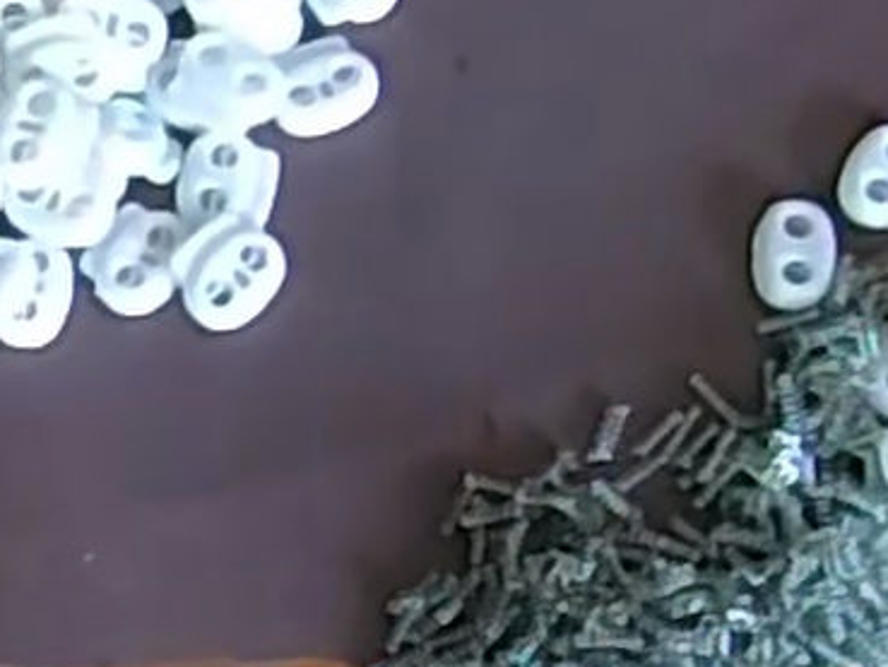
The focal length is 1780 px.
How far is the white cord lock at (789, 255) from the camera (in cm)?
34.6
